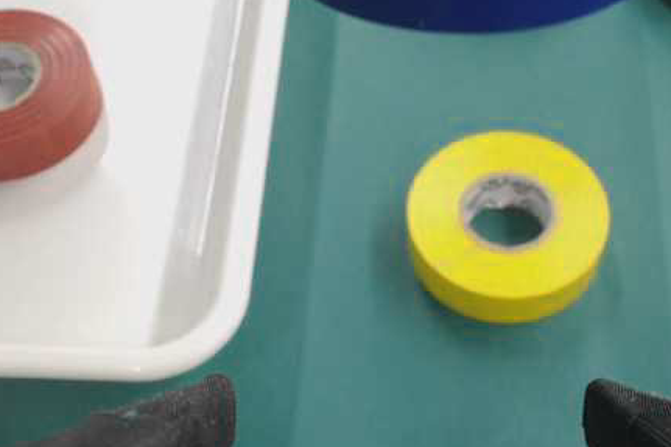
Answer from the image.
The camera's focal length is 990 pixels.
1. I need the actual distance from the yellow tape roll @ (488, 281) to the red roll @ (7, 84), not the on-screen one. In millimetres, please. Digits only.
212
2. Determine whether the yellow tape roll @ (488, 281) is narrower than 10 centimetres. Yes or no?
yes
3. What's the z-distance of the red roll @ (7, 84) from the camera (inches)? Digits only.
15.7
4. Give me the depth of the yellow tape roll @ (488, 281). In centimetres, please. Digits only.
34.9
